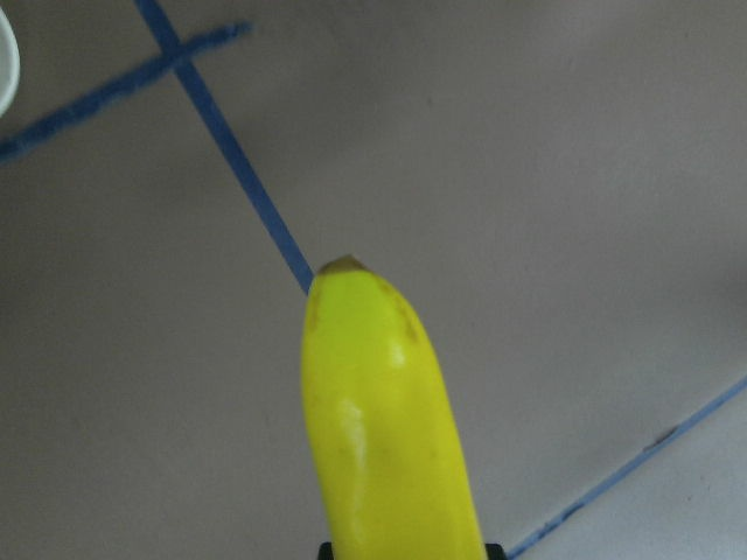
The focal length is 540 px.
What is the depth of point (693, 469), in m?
0.456
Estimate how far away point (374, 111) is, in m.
0.301
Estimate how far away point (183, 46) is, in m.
0.265
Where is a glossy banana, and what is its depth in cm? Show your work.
Pixel: (379, 420)
Opposite edges: (308, 431), (447, 400)
Span in pixels = √((447 - 308)² + (431 - 400)²) = 142 px
Physical span ≈ 4.3 cm
Distance = focal length × physical span / span in pixels = 540 × 4.3 / 142 = 16.4 cm
